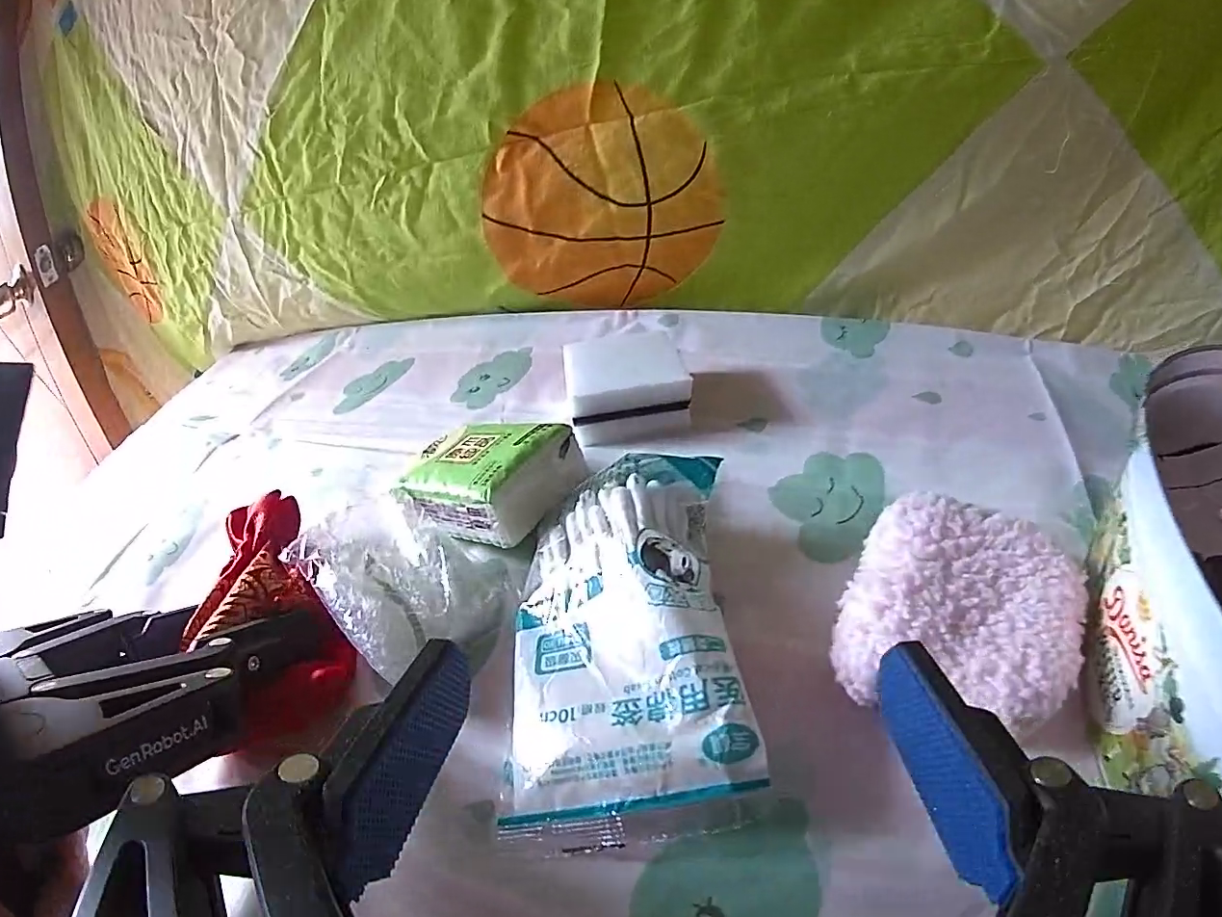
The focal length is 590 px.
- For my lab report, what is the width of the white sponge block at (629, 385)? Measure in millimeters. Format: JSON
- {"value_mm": 54}
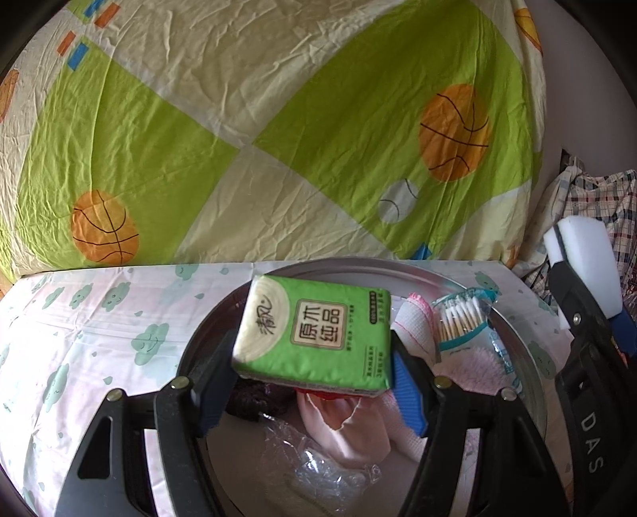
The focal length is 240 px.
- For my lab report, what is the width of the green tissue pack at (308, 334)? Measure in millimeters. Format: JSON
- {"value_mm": 65}
